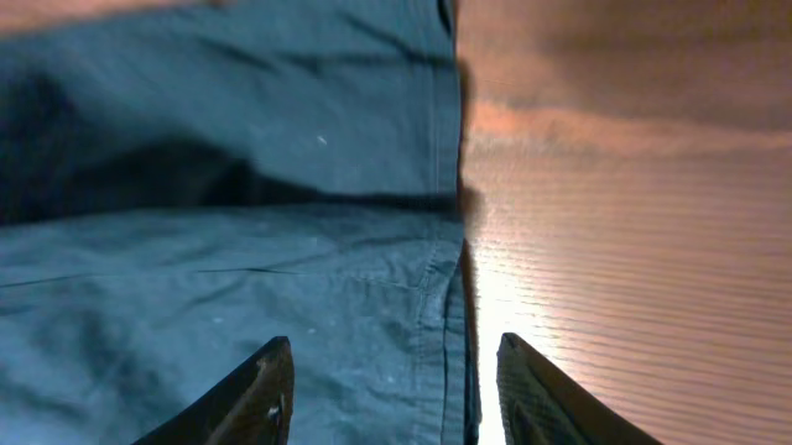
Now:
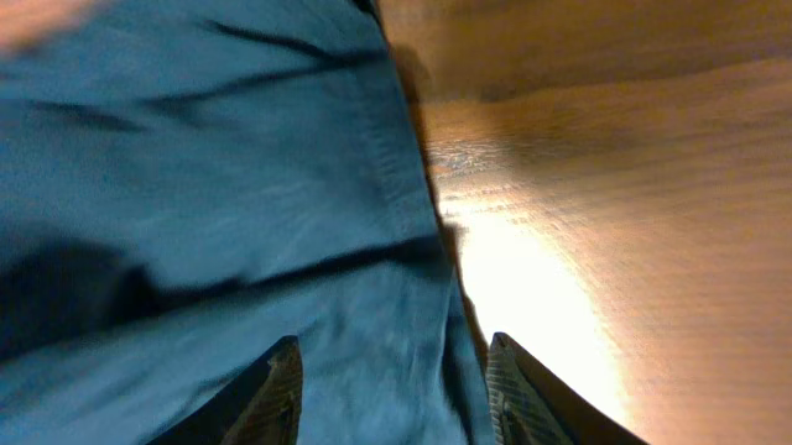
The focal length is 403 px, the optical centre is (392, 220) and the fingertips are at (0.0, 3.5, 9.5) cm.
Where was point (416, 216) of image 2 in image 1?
[446, 174]
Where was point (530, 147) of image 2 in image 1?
[532, 144]
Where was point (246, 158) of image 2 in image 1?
[348, 103]
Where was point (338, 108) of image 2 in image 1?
[416, 87]
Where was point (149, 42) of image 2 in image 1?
[300, 18]
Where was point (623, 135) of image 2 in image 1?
[593, 148]
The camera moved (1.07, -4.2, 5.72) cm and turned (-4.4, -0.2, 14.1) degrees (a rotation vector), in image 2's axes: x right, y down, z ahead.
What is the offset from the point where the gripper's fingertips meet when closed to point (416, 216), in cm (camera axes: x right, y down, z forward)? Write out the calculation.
Same point in image 1: (446, 174)
Lens distortion: small
Corrected for the turn = (446, 174) rotated by (4.4, 0.2, -14.1) degrees = (431, 130)
Shift in y = 130 - 216 = -86 px
Pixels from centre = 130 - 220 = -90 px
Depth = (focal length * move down - pixels from centre * move ahead) / shift = (403 * (-4.2) - (-90) * 5.72) / (-86) = (-1692.6 - (-514.8)) / (-86) = -1177.8 / (-86) = 13.7 cm
Right of the camera = (x - centre x) * depth / focal length = (416 - 392) * 13.7 / 403 = 0.8 cm
Down from the camera = (y - centre y) * depth / focal length = (216 - 220) * 13.7 / 403 = -0.1 cm
Offset = (right, down, depth) - fingertips = (0.8, -0.1, 13.7) - (0.0, 3.5, 9.5) = (0.8, -3.6, 4.2) cm
Between the fingers? no
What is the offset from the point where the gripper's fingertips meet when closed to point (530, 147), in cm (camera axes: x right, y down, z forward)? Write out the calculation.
Same point in image 1: (532, 144)
Lens distortion: small
Corrected for the turn = (532, 144) rotated by (4.4, 0.2, -14.1) degrees = (509, 79)
Shift in y = 79 - 147 = -68 px
Pixels from centre = 79 - 220 = -141 px
Depth = (focal length * move down - pixels from centre * move ahead) / shift = (403 * (-4.2) - (-141) * 5.72) / (-68) = (-1692.6 - (-806.52)) / (-68) = -886.08 / (-68) = 13.0 cm
Right of the camera = (x - centre x) * depth / focal length = (530 - 392) * 13.0 / 403 = 4.5 cm
Down from the camera = (y - centre y) * depth / focal length = (147 - 220) * 13.0 / 403 = -2.4 cm
Offset = (right, down, depth) - fingertips = (4.5, -2.4, 13.0) - (0.0, 3.5, 9.5) = (4.5, -5.9, 3.5) cm
Between the fingers? no
